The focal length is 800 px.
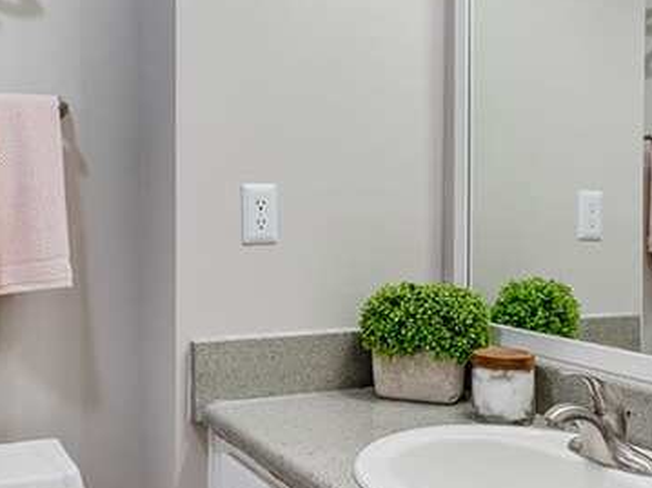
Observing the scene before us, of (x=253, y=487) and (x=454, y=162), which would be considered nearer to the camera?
(x=253, y=487)

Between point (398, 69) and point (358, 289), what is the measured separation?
463 mm

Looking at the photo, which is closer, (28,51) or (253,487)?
(253,487)

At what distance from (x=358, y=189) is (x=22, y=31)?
74 centimetres

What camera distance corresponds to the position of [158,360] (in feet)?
5.08

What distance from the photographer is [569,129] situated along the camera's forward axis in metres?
1.51

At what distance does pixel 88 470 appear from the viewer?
1631mm

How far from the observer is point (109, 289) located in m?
1.64

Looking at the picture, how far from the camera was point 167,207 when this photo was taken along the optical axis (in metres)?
1.48

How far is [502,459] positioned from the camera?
4.22 ft

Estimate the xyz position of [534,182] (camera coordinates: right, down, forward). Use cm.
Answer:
(40, -12, 158)

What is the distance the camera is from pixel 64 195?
5.00 feet

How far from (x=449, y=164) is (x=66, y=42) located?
835 mm

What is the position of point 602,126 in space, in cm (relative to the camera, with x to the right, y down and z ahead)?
(48, -21, 143)

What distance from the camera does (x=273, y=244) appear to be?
154cm

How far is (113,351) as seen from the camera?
5.40 ft

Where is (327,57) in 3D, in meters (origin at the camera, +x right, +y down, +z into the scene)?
(0.00, -0.37, 1.58)

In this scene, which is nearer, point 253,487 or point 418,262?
point 253,487

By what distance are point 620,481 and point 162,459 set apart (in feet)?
2.72

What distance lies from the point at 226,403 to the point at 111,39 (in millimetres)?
780

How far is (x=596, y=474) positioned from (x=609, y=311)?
33 cm
